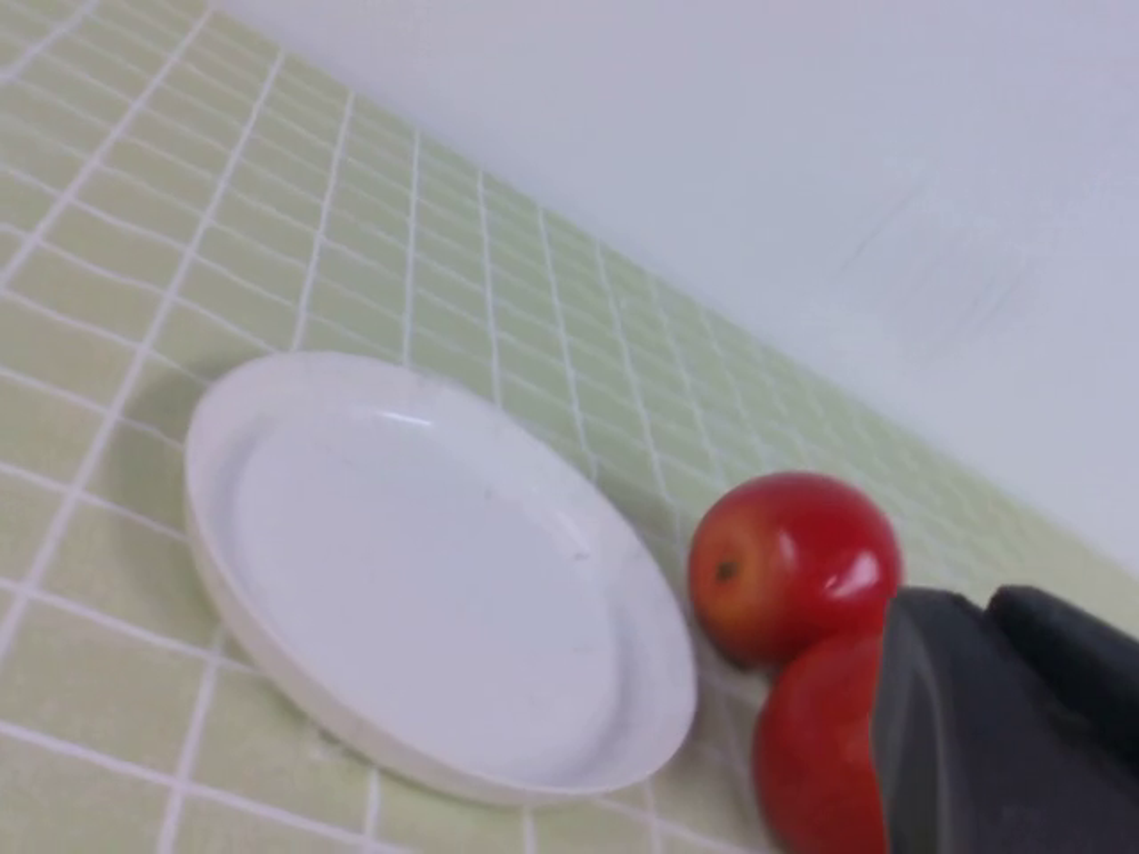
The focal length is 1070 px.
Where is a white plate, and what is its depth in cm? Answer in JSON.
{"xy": [429, 570], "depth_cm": 35.7}
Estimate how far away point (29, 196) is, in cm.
39.5
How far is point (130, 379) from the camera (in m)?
0.35
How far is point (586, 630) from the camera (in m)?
0.38
